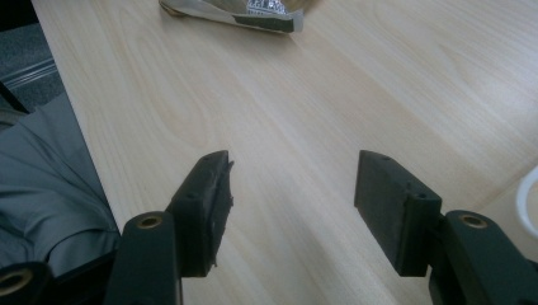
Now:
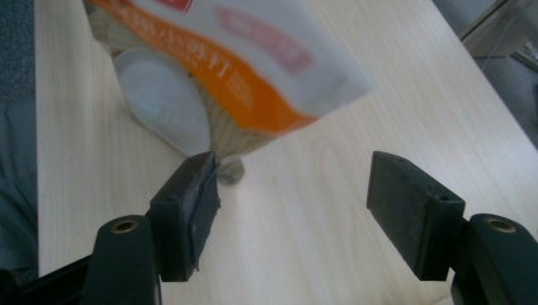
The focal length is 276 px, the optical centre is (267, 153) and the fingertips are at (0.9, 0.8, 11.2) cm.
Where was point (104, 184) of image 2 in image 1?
[148, 108]
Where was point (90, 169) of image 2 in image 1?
[128, 99]
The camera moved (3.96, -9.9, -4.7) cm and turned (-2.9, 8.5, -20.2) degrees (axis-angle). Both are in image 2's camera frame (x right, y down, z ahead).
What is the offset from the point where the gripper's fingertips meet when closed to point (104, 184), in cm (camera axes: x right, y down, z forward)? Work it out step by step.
In image 1: (148, 108)
Lens distortion: small
Without the rotation = (148, 108) rotated by (2.9, -8.5, 20.2) degrees = (123, 40)
Disparity in y = 40 - 184 = -144 px
Pixels from centre = 40 - 153 = -113 px
Depth = (focal length * move down - pixels from centre * move ahead) / disparity = (276 * (-9.9) - (-113) * (-4.7)) / (-144) = (-2732.4 - 531.1) / (-144) = -3263.5 / (-144) = 22.7 cm
Right of the camera: about -13.6 cm
Down from the camera: about 2.6 cm
Offset = (right, down, depth) - fingertips = (-13.6, 2.6, 22.7) - (0.9, 0.8, 11.2) = (-14.5, 1.8, 11.5) cm
Would the fingertips close on that exact spot? no
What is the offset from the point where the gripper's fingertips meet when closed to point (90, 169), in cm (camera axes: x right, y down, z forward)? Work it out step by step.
In image 1: (128, 99)
Lens distortion: small
Without the rotation = (128, 99) rotated by (2.9, -8.5, 20.2) degrees = (104, 22)
Disparity in y = 22 - 169 = -147 px
Pixels from centre = 22 - 153 = -131 px
Depth = (focal length * move down - pixels from centre * move ahead) / disparity = (276 * (-9.9) - (-131) * (-4.7)) / (-147) = (-2732.4 - 615.7) / (-147) = -3348.1 / (-147) = 22.8 cm
Right of the camera: about -14.8 cm
Down from the camera: about 1.4 cm
Offset = (right, down, depth) - fingertips = (-14.8, 1.4, 22.8) - (0.9, 0.8, 11.2) = (-15.7, 0.6, 11.6) cm
Would the fingertips close on that exact spot? no
